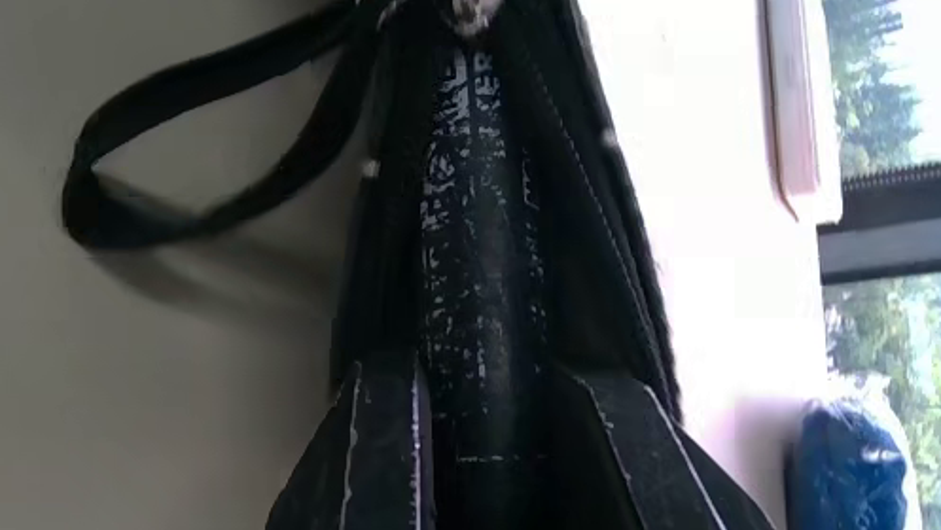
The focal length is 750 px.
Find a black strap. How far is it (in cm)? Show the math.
Location: (101, 220)
Endpoints: (63, 211), (372, 67)
Apparent size = sqrt((372 - 63)^2 + (211 - 67)^2) = 341 px
Physical size: about 4.9 cm
Depth = focal length * physical size / apparent size = 750 * 4.9 / 341 = 10.8 cm
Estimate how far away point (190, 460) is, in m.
0.107
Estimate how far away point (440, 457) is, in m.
0.088
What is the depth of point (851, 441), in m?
0.341
